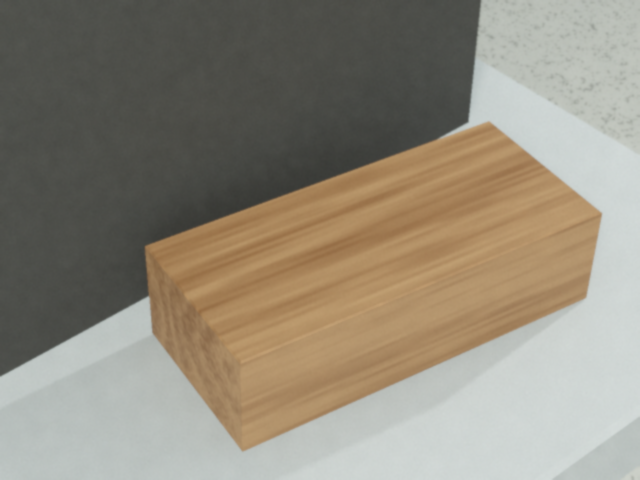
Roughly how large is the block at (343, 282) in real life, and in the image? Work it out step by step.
Actual size ≈ 12.9 cm
Edge pixels: (172, 359), (565, 183)
Size in pixels = √((565 − 172)² + (359 − 183)²) = 431 px
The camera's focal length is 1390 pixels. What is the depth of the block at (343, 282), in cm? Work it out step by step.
Distance = focal length × actual size ÷ size in pixels = 1390 × 12.9 ÷ 431 = 41.6 cm
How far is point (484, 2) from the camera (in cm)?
216.0
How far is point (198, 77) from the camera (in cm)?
39.6
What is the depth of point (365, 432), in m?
0.39
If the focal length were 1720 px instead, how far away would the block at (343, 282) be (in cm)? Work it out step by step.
Distance = focal length × actual size ÷ size in pixels = 1720 × 12.9 ÷ 431 = 51.5 cm
